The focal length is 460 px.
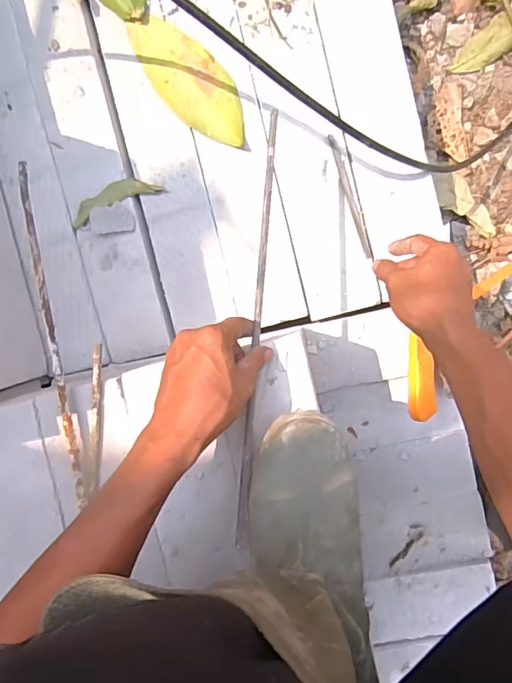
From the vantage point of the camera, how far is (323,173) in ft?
2.06

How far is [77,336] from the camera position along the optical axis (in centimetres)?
67.2

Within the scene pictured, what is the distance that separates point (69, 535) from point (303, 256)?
0.46 meters

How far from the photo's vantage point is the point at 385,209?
2.059ft

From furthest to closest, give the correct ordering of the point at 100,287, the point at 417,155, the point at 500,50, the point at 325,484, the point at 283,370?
the point at 500,50 → the point at 100,287 → the point at 417,155 → the point at 283,370 → the point at 325,484

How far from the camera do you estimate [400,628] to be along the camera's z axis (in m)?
0.68

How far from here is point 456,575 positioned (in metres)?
0.67

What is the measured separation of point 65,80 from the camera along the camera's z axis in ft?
2.12

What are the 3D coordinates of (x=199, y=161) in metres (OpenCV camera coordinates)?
(-0.078, -0.251, 0.646)

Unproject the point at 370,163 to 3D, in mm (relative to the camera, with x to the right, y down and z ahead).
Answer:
(155, -241, 626)

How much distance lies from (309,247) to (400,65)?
0.27m

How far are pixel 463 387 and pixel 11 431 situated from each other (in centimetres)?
44.4

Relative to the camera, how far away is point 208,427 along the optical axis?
0.37m

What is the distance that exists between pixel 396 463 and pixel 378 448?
0.03m

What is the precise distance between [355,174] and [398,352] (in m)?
0.25

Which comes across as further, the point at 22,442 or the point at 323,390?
the point at 323,390

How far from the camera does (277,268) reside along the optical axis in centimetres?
65.0

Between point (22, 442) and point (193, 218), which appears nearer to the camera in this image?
point (22, 442)

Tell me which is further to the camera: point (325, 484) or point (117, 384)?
point (117, 384)

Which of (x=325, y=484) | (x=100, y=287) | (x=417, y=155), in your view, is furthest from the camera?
(x=100, y=287)

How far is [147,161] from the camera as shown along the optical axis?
0.66 metres

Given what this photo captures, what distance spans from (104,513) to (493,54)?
899mm

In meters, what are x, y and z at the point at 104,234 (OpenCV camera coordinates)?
(-0.216, -0.152, 0.661)
